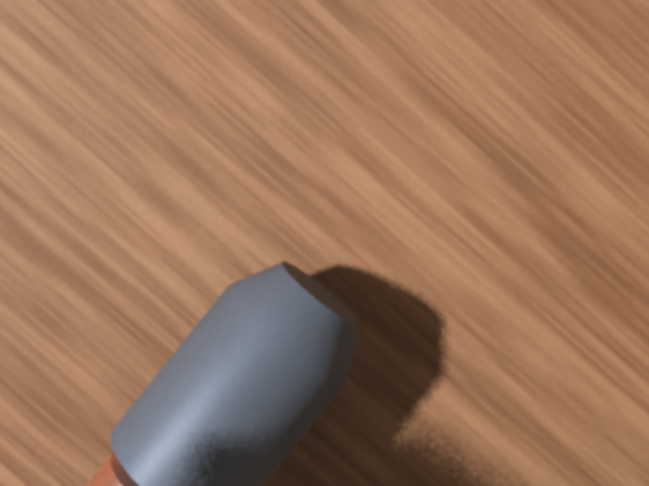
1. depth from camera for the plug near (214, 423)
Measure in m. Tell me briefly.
Maybe 0.151 m.
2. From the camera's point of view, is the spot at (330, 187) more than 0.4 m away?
No.
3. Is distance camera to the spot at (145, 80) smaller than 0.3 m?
Yes.
